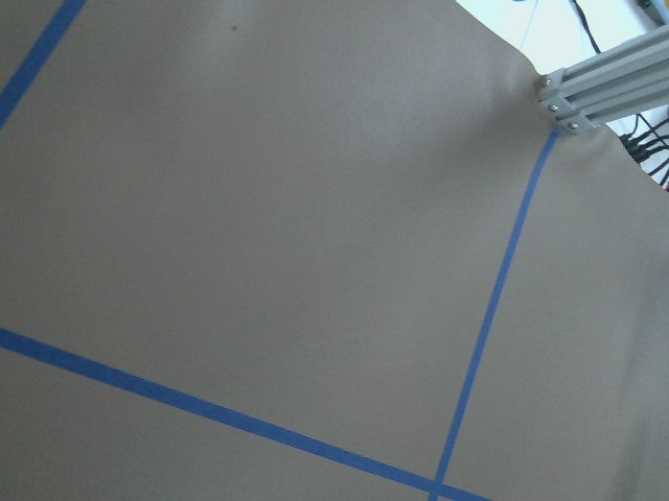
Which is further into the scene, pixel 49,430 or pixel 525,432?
pixel 525,432
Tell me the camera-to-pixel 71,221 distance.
0.29 m
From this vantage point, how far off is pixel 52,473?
0.28 m
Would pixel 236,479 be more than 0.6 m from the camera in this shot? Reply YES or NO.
NO
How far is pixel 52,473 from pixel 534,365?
0.40 m
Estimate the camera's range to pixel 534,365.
0.46 m
